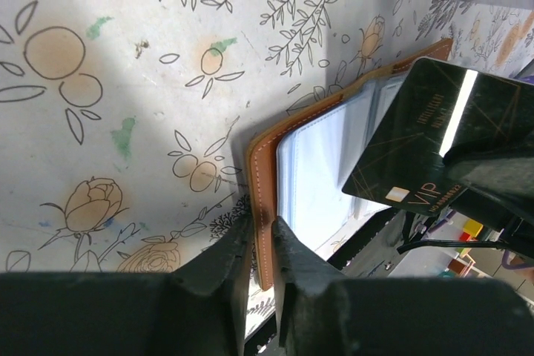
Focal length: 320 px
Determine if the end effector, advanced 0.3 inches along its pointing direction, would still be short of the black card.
Yes.
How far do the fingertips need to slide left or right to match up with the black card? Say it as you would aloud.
Right by three inches.
